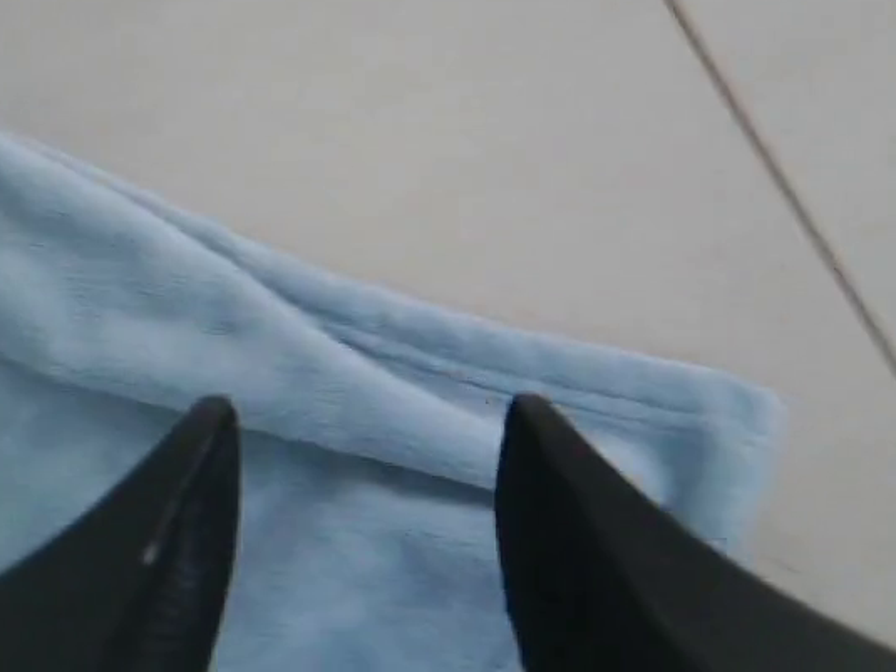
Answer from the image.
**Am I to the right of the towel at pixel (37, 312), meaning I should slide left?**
Yes.

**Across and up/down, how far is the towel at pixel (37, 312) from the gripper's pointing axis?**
0.120m left / 0.059m down.

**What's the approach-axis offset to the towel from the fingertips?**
0.172m forward.

